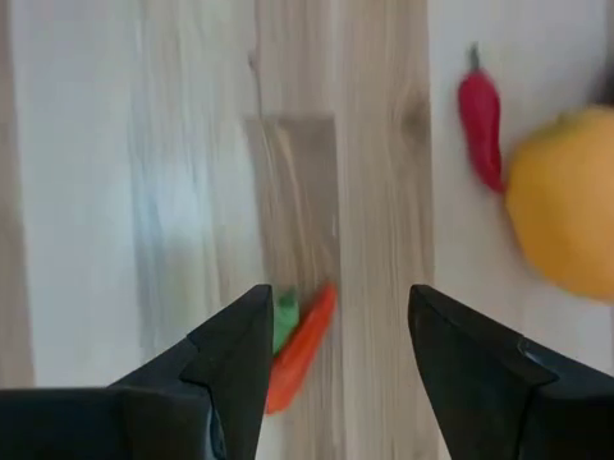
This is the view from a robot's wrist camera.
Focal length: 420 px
Input: Which object has the larger distance to the gripper's fingertips, the red chili seen at (481,127) or the small green chili seen at (284,321)?
Output: red chili
Input: With the red chili seen at (481,127) as the goal, is the required motion of the small orange chili seen at (302,344) to the left or to the right in the image?
Output: right
Input: in the photo, which way should the gripper shift sideways to get in line with the orange fruit seen at (596,206)?
Output: right
Input: With respect to the small green chili seen at (284,321), does the orange fruit seen at (596,206) appear down or up in the frame?
Output: up
Input: To drag the red chili seen at (481,127) across to the small orange chili seen at (302,344), does it go up or down in the image?
Output: down
